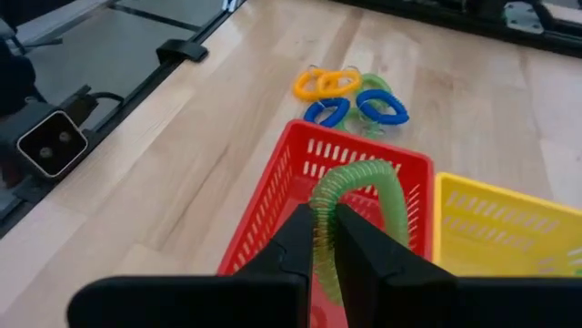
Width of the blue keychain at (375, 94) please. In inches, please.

1.9 in

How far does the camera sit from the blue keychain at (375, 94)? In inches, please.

12.1 in

